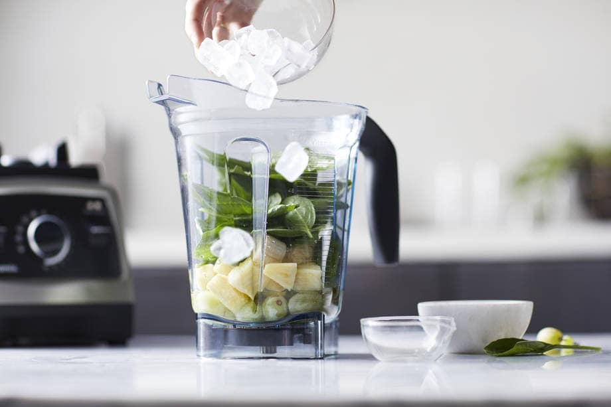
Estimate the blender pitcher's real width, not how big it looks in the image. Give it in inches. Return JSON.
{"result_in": 9.8}
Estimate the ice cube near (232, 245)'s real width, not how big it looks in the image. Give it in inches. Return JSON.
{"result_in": 1.3}
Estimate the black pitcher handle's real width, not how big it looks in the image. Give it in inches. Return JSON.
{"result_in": 1.2}
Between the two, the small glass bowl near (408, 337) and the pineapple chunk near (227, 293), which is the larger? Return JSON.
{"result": "small glass bowl"}
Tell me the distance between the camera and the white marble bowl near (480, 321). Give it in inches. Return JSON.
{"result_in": 43.6}
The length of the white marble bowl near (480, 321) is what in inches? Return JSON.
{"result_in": 4.2}
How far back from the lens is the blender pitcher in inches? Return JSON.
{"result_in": 41.7}
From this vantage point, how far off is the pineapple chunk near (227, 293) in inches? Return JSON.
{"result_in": 41.7}
